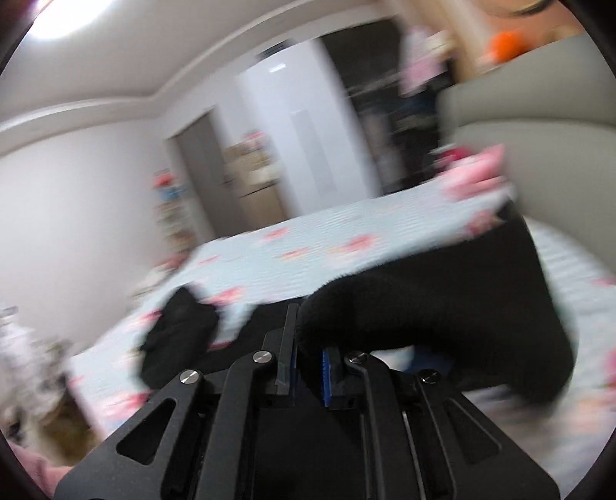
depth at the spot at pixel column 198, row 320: 72.4 centimetres
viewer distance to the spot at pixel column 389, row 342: 10.4 centimetres
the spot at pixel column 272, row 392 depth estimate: 6.6 centimetres
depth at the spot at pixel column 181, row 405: 5.1 centimetres
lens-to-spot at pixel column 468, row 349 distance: 9.0 centimetres
